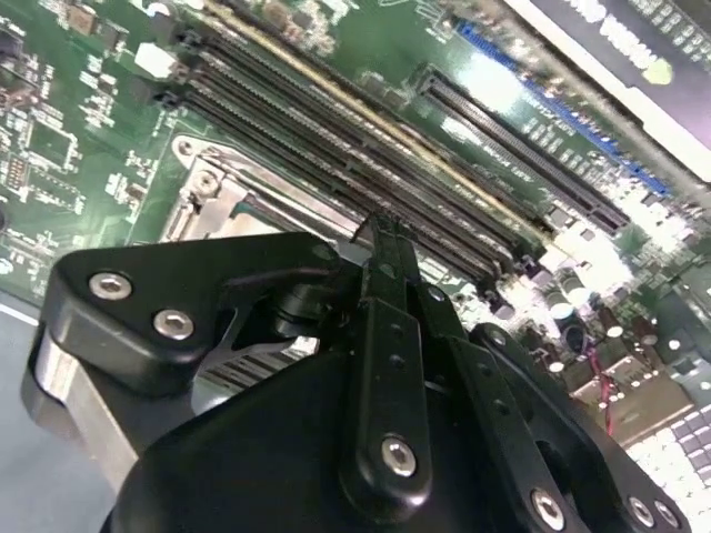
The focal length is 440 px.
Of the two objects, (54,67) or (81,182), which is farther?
(81,182)

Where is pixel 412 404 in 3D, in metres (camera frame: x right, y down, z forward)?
(0.010, 0.024, 0.074)

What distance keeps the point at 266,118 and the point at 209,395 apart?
0.150m

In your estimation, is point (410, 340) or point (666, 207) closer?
point (410, 340)

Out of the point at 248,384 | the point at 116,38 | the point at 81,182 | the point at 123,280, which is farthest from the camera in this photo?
the point at 248,384

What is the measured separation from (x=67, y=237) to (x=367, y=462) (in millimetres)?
184

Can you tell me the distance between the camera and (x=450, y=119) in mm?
148

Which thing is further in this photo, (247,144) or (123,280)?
(247,144)

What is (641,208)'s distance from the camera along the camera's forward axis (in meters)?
0.162

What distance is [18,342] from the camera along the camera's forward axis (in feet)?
0.653

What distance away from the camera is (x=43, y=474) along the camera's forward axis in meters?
0.170

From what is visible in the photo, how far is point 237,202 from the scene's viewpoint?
16.7cm

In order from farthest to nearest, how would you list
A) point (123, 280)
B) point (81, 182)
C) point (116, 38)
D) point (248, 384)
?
1. point (248, 384)
2. point (81, 182)
3. point (116, 38)
4. point (123, 280)

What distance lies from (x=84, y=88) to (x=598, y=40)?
0.159m

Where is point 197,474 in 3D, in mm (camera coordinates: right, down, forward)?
(-19, 26, 54)

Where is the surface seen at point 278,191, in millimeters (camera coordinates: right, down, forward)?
(-28, -27, 166)

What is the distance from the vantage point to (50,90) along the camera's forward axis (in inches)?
6.08

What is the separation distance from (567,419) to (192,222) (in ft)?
0.471

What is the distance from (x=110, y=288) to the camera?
70 mm

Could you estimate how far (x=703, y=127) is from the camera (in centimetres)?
7.8

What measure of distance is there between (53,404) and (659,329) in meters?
0.213

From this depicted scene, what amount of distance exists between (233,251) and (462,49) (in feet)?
0.323

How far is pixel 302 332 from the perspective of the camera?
0.355ft
